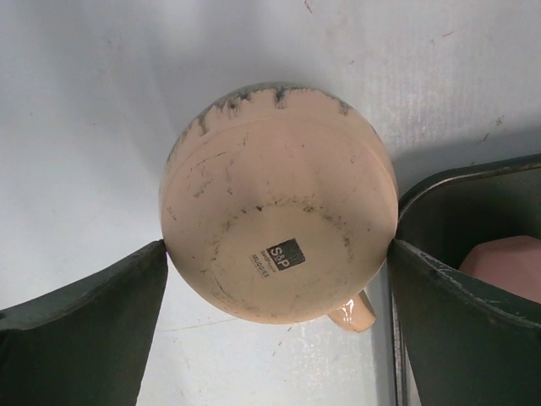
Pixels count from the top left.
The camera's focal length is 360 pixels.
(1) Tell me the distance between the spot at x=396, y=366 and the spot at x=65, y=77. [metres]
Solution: Straight line: 0.265 m.
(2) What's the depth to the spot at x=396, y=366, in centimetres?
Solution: That's 24.7 cm.
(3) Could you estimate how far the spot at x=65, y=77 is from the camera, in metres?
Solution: 0.181 m, roughly.
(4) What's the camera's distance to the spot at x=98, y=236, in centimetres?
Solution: Estimated at 22.2 cm.
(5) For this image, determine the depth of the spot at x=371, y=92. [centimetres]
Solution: Roughly 18.5 cm.
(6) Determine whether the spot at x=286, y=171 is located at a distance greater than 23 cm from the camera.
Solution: Nope.
